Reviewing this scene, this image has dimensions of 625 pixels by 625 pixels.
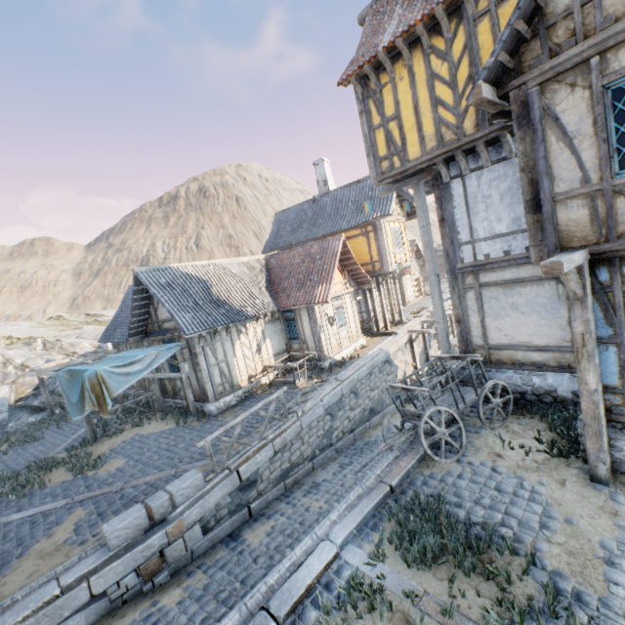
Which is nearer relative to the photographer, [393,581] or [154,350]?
[393,581]

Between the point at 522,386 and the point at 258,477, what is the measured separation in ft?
25.2

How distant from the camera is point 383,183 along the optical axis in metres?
9.42

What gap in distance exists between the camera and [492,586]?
4250 millimetres

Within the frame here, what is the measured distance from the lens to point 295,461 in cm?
1024

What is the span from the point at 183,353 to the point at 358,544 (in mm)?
10360

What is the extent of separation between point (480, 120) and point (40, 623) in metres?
13.1

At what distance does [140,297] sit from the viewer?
545 inches

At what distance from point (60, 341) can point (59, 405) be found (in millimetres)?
7492

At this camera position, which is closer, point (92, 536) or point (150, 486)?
point (92, 536)

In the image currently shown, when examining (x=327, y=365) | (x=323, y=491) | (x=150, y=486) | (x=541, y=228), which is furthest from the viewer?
(x=327, y=365)

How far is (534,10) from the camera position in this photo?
4871 millimetres

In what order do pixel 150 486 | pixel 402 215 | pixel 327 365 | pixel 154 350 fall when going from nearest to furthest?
pixel 150 486 < pixel 154 350 < pixel 327 365 < pixel 402 215

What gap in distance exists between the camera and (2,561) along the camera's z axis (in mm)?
6809

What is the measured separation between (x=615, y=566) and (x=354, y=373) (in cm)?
985

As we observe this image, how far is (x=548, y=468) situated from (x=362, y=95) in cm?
1036

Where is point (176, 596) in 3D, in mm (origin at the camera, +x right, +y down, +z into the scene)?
(-2701, 5624, 6195)

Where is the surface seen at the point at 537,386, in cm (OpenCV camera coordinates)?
(580, 190, 805)

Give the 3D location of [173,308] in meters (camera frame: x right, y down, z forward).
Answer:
(-5.55, -0.18, 12.47)

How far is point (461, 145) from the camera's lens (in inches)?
301

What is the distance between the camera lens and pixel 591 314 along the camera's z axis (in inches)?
202

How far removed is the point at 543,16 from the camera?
490 centimetres

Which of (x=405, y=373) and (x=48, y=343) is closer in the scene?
(x=405, y=373)
